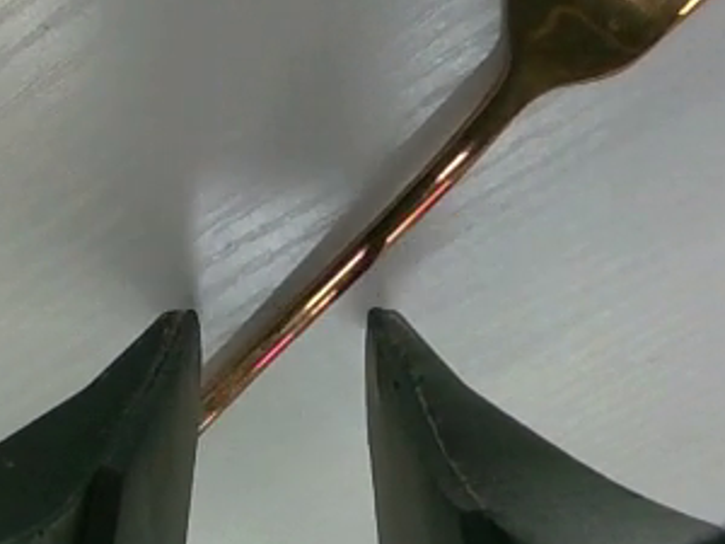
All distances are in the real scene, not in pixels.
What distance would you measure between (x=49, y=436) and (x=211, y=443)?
0.256 ft

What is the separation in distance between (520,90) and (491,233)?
24 millimetres

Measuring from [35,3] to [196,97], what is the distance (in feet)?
0.082

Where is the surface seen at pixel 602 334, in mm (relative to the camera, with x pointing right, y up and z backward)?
(40, -10, -162)

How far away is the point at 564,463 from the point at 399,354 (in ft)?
0.117

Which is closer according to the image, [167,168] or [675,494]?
[167,168]

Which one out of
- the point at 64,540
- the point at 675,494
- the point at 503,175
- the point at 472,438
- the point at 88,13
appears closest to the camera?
the point at 64,540

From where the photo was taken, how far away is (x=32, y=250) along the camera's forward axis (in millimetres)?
141

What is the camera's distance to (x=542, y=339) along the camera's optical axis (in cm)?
16.2

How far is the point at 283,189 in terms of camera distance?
0.457 ft

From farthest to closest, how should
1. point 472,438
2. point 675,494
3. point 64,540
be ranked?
point 675,494
point 472,438
point 64,540

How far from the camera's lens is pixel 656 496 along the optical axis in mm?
188

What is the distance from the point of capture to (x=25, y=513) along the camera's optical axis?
0.237 ft

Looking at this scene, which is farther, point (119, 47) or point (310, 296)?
point (310, 296)

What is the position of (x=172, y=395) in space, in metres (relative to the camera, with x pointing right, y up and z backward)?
(-0.023, -0.015, -0.112)

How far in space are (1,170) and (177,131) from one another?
27mm

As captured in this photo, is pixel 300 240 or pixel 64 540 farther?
pixel 300 240

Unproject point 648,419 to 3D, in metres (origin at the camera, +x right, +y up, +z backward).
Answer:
(0.051, -0.026, -0.175)

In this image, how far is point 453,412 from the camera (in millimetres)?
102

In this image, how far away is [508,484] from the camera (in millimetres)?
83

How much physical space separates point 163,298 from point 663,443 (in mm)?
95

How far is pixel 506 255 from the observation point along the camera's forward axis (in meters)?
0.150

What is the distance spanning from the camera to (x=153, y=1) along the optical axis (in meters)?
0.120
